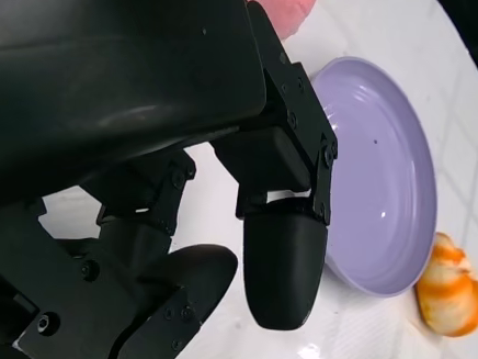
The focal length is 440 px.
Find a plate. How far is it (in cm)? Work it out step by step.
Pixel: (383, 187)
Opposite edges: (368, 63), (387, 296)
Size in pixels = sqrt((387 - 368)^2 + (296 - 63)^2) = 234 px
True size: about 20.0 cm
Depth = focal length * true size / size in pixels = 440 * 20.0 / 234 = 37.6 cm
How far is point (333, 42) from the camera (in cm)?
38.2
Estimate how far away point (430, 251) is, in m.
0.405
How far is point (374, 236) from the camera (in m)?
0.388
